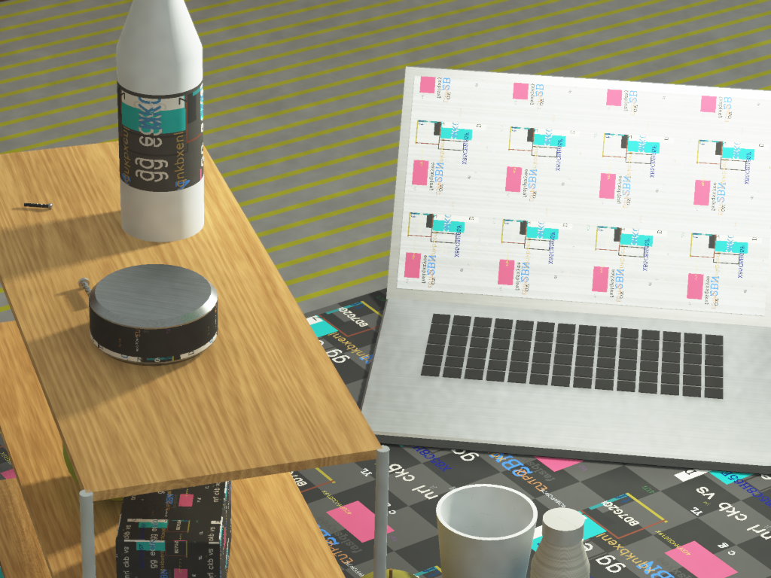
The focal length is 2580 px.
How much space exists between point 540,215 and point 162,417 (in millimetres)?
806

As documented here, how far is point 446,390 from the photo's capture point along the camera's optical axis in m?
2.239

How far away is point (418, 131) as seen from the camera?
2.396m

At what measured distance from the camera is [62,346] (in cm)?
171.5

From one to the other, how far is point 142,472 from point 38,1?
392.8cm

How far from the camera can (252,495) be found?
1829 millimetres

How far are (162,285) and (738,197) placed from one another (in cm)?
80.4

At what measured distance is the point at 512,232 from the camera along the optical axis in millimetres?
2379

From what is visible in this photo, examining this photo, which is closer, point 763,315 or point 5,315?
point 763,315

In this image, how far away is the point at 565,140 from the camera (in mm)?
2384

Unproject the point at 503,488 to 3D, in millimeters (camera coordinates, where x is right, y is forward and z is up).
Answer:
(88, 1933, -150)

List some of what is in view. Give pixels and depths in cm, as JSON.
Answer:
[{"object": "bolt", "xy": [84, 285], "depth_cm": 177.9}, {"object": "laptop", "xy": [579, 272], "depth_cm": 237.0}]

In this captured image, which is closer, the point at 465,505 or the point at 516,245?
the point at 465,505

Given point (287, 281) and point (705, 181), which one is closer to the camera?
point (705, 181)

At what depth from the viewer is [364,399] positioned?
2223 millimetres

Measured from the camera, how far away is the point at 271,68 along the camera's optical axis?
16.814ft

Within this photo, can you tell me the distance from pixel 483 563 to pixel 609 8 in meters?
3.666

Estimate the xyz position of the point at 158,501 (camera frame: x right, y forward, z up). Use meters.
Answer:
(-0.148, 1.686, -0.139)
